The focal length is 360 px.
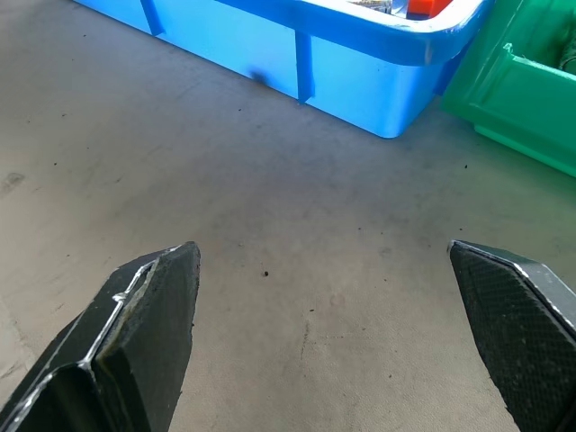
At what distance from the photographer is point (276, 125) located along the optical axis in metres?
0.19

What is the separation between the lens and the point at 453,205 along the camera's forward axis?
0.16 meters

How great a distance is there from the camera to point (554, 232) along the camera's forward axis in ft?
0.48

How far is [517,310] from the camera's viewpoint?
0.230 ft

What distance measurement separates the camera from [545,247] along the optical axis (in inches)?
5.61

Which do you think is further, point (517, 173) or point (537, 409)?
point (517, 173)

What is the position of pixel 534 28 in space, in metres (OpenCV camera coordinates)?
(0.121, -0.092, 0.169)

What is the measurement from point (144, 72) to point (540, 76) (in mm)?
214

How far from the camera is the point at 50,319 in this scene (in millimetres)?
139

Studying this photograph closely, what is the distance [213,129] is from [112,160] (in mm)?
56

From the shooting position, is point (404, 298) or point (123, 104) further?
point (123, 104)

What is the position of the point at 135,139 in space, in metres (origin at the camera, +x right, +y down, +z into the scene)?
(-0.082, -0.043, 0.193)

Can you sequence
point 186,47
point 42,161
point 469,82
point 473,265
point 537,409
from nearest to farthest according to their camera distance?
1. point 537,409
2. point 473,265
3. point 469,82
4. point 42,161
5. point 186,47

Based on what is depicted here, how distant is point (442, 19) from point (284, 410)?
15.0 centimetres

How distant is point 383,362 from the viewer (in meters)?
0.12

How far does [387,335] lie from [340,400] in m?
0.03

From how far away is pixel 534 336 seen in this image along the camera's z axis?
6.6 centimetres

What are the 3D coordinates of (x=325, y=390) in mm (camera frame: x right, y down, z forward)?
(14, 59, 120)

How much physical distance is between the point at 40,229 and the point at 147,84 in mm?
108

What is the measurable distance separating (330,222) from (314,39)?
3.27 inches

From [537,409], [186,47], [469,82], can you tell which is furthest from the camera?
[186,47]

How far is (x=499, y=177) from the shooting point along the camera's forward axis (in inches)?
6.38

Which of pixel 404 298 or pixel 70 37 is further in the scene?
pixel 70 37
